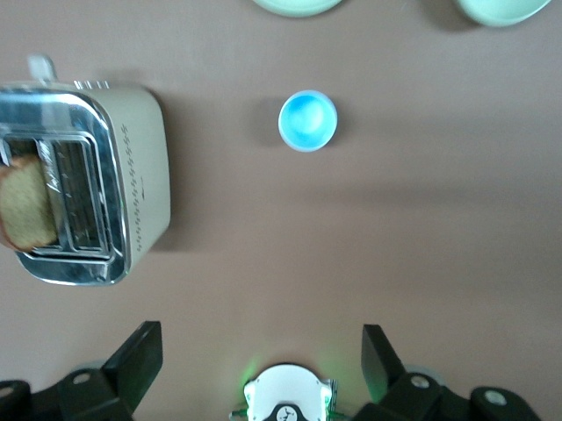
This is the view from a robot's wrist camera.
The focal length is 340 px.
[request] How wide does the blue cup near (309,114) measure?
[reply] 8 cm
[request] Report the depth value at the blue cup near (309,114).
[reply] 50 cm
